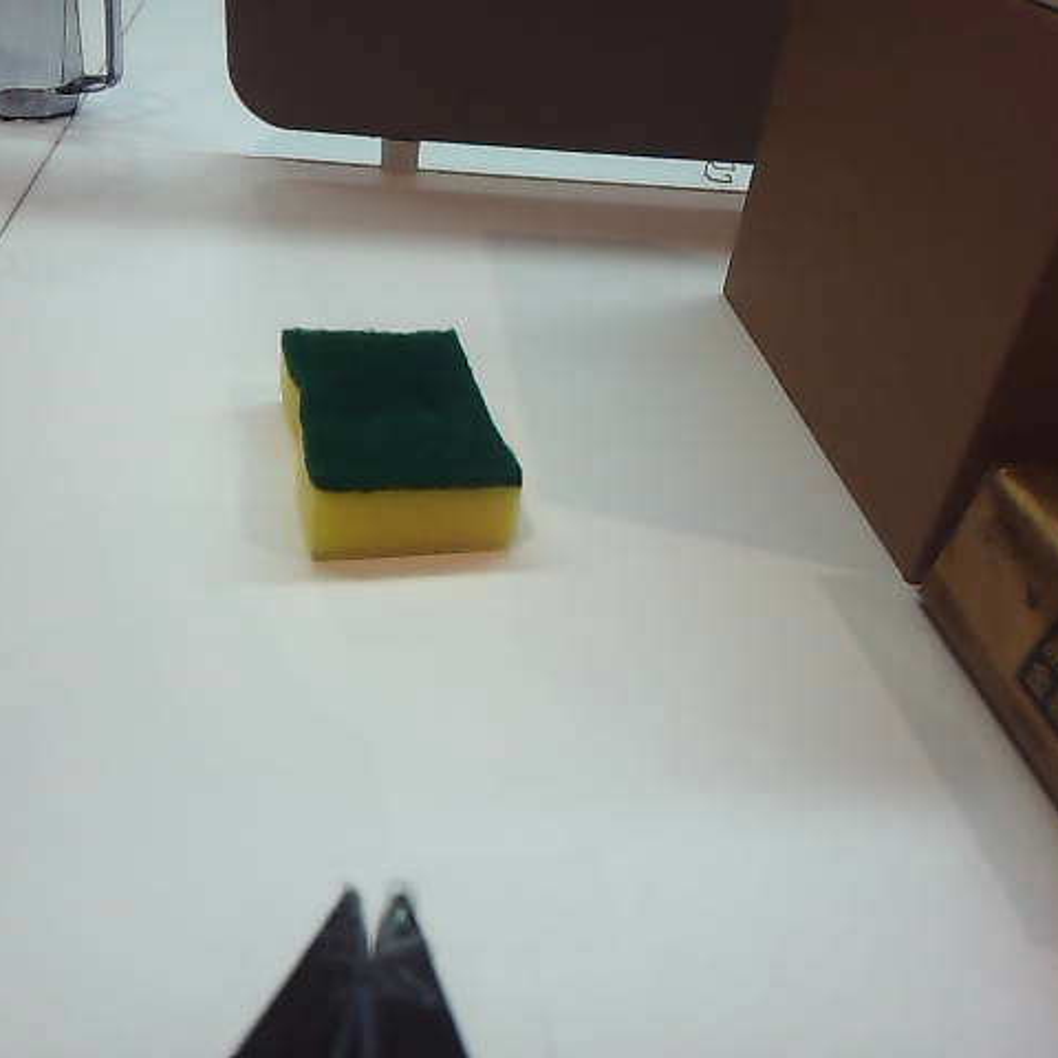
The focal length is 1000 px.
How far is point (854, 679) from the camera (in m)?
0.307
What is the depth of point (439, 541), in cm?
33.0
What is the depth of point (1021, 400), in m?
0.305
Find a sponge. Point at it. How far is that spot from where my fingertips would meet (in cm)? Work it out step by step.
Where the fingertips would meet: pixel (372, 932), depth ≈ 9.5 cm
Sponge: pixel (402, 441), depth ≈ 33.3 cm
Forward = object depth - fingertip depth = 33.3 - 9.5 = 23.8 cm
Right of the fingertips ≈ -1.4 cm
Down from the fingertips ≈ -6.8 cm
Distance = √(forward² + right² + down²) = √(23.8² + (-1.4)² + (-6.8)²) = 24.8 cm
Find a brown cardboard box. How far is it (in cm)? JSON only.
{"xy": [948, 245], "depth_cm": 32.6}
